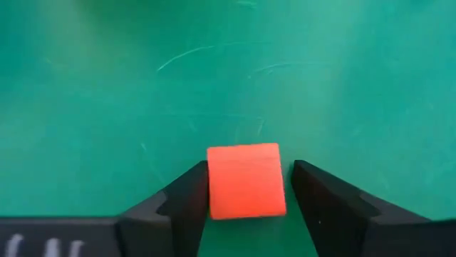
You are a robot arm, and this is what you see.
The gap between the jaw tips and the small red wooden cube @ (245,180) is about 1.9 centimetres.
